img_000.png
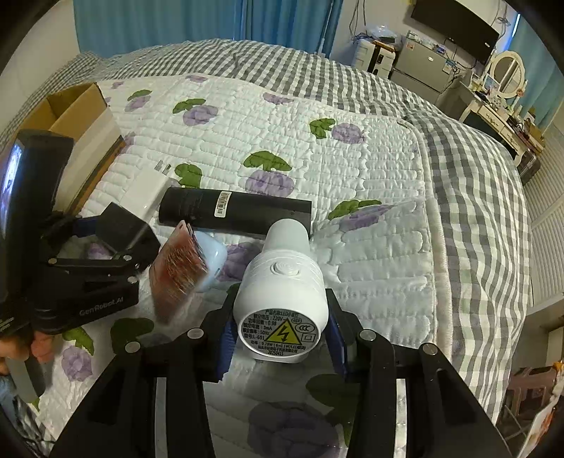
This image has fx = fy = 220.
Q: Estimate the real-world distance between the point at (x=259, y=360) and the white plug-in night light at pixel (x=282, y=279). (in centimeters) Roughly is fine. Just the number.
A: 6
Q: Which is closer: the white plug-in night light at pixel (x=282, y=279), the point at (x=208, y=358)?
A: point at (x=208, y=358)
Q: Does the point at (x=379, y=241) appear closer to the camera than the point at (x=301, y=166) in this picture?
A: yes
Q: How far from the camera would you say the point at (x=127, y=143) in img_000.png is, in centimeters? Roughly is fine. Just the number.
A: 22
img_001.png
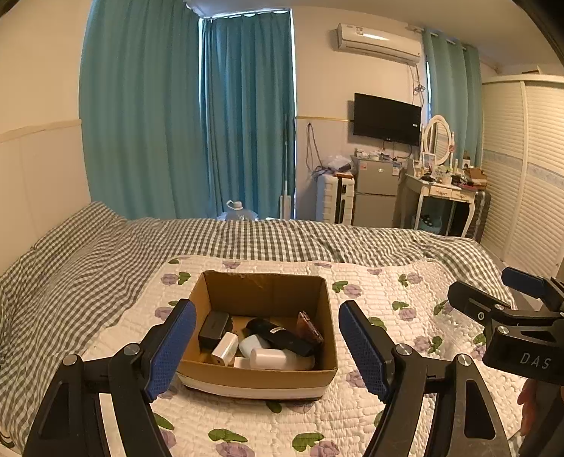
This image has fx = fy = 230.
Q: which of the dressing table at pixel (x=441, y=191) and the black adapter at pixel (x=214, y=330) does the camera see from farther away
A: dressing table
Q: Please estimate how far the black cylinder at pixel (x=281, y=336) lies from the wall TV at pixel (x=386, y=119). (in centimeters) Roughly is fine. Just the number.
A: 230
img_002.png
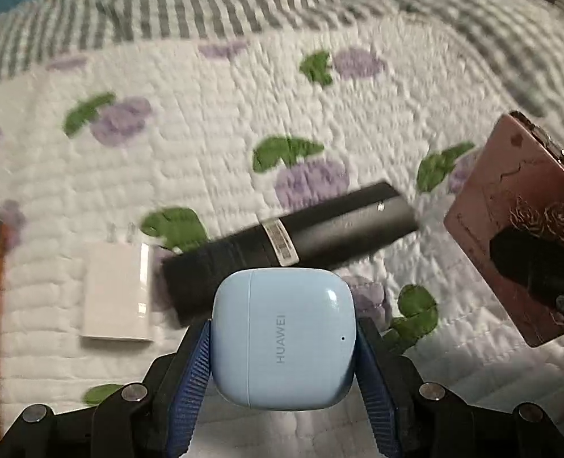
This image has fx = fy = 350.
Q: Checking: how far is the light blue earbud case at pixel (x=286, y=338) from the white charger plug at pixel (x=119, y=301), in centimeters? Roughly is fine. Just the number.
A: 11
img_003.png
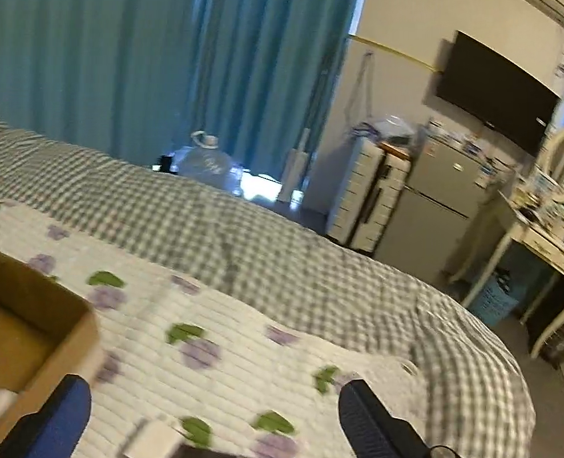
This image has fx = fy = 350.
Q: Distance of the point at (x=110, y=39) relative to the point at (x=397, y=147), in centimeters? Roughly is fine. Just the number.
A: 147
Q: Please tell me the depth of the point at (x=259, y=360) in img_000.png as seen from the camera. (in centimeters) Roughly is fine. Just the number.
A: 11
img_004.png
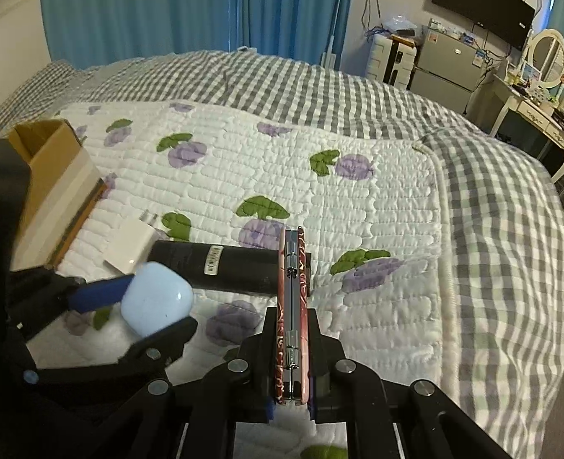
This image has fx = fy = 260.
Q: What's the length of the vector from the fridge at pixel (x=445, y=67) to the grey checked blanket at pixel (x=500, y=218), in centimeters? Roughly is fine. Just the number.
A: 160
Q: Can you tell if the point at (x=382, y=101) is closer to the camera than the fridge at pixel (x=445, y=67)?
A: yes
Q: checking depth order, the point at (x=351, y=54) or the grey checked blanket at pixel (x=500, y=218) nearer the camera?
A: grey checked blanket at pixel (x=500, y=218)
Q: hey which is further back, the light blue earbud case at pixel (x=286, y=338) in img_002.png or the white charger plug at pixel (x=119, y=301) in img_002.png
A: white charger plug
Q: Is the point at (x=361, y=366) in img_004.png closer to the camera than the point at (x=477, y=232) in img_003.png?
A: yes
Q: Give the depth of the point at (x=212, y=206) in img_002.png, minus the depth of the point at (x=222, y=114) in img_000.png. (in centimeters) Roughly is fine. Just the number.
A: -3
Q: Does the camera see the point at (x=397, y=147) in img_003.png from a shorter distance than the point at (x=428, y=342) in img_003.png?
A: no
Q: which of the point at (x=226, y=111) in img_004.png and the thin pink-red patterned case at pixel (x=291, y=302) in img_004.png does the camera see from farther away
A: point at (x=226, y=111) in img_004.png
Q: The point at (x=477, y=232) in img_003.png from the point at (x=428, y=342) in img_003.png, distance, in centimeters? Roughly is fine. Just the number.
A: 180
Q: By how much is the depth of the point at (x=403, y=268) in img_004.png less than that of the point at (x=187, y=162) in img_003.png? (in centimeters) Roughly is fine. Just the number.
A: 157
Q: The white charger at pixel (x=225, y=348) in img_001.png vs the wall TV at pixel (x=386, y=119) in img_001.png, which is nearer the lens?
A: white charger
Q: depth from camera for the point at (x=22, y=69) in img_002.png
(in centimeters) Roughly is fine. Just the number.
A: 25
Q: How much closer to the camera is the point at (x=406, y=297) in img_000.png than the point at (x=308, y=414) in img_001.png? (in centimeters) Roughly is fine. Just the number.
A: 16
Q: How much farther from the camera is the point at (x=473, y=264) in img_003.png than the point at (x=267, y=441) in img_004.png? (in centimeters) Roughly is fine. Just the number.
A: 191
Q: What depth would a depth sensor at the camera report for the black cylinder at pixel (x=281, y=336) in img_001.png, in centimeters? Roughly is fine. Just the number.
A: 34
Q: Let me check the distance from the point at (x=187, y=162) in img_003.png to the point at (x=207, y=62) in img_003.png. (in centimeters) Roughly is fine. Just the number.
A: 90
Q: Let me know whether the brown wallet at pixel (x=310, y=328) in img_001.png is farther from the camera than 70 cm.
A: no
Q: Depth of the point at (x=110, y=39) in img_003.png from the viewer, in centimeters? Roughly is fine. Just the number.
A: 133
